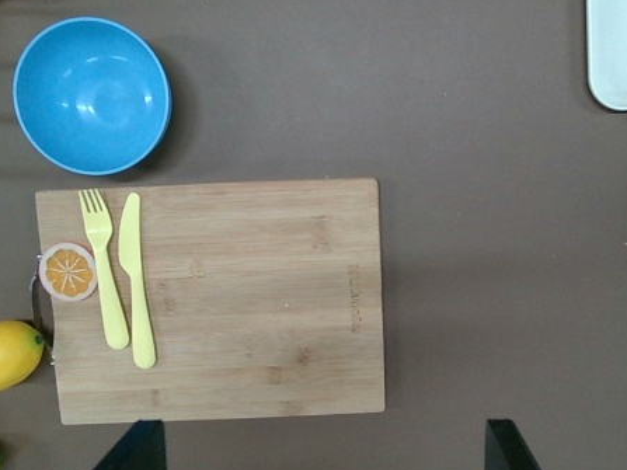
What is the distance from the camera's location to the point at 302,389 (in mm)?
555

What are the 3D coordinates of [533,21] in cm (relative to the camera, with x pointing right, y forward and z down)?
(21.3, 50.5, -20.7)

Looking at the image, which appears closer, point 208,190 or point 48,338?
point 208,190

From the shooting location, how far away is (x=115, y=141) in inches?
20.87

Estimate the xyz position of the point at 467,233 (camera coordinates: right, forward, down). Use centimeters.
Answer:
(15.5, 53.6, -0.1)

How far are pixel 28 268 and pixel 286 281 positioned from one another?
0.260 m

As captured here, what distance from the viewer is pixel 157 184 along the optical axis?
54.9cm

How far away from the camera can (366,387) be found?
0.552 metres

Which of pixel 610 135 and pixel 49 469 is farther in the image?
pixel 49 469

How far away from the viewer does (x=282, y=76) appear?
0.527 metres

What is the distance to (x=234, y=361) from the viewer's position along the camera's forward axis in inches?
21.86

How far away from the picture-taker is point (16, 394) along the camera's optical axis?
58.8 cm

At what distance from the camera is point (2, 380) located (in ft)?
1.759

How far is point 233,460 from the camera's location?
22.98 inches

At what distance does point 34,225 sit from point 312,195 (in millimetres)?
278

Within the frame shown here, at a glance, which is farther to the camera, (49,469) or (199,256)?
(49,469)

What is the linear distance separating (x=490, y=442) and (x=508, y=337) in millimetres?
440

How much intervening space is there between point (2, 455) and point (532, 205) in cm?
60.7

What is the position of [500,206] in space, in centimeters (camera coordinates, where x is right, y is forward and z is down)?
(18.7, 53.1, -2.8)

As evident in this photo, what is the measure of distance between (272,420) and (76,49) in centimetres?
40.5

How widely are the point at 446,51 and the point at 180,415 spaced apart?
451mm
